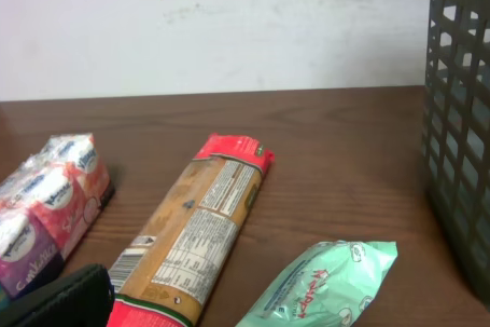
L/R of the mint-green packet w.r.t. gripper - Right.
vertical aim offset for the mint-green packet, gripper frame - 0.104 meters down.
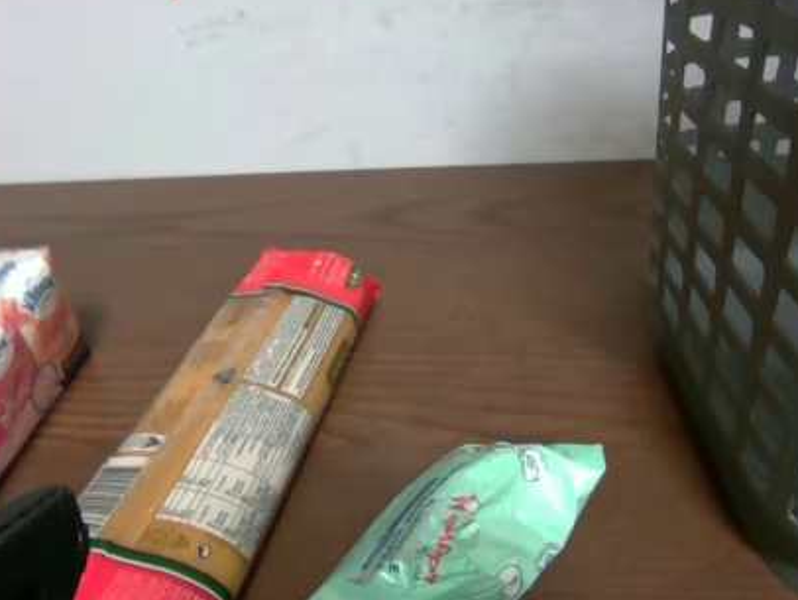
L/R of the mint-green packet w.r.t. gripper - Right.
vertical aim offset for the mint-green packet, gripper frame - 0.104 meters down.
